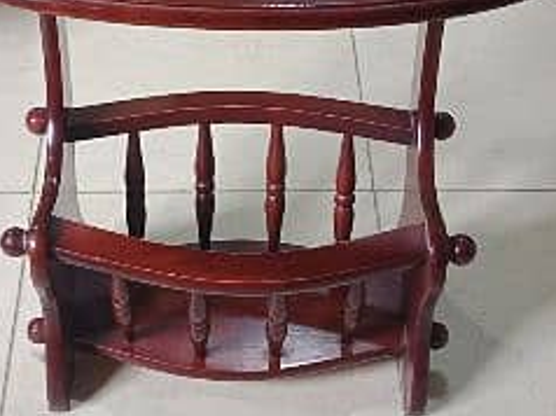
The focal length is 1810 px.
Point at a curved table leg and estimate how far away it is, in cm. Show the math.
Position in the image: (43, 220)
Opposite edges: (52, 19), (52, 407)
Apparent size = 407 - 19 = 388 px
Actual size ≈ 36.5 cm
Distance = focal length · actual size / apparent size = 1810 · 36.5 / 388 = 170.3 cm
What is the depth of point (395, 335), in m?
1.781
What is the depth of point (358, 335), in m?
1.781
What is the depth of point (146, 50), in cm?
218.4
